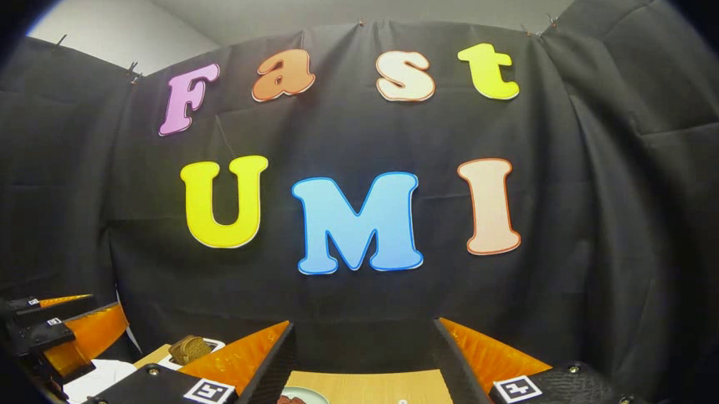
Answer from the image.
Input: The table at (360, 397) — depth? No need to be exact.
Output: Around 51 cm.
Input: Looking at this photo, what's the depth of the surface at (223, 328)? No need to be exact.
Output: Around 69 cm.
Input: How far into the scene is the surface at (283, 51), counting from the camera? No need to be exact.
Output: Around 85 cm.
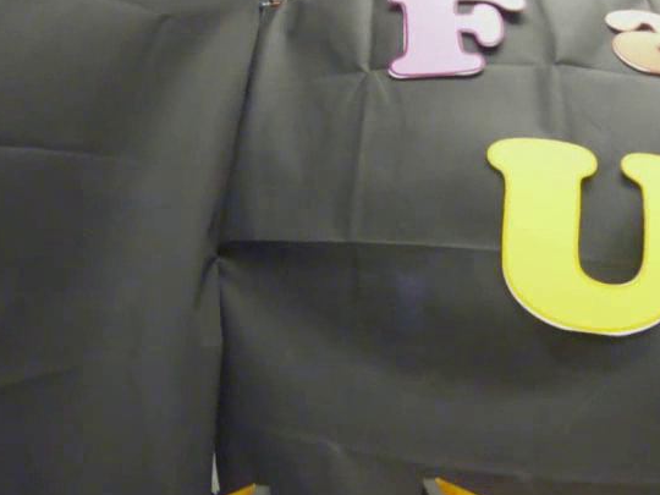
Input: The surface at (285, 306) — depth? No need to be exact.
Output: Around 71 cm.
Input: Looking at this photo, what's the depth of the surface at (455, 223)? No need to be exact.
Output: Around 61 cm.
Input: How far into the scene is the surface at (314, 127), counting from the camera? No need to be exact.
Output: Around 75 cm.
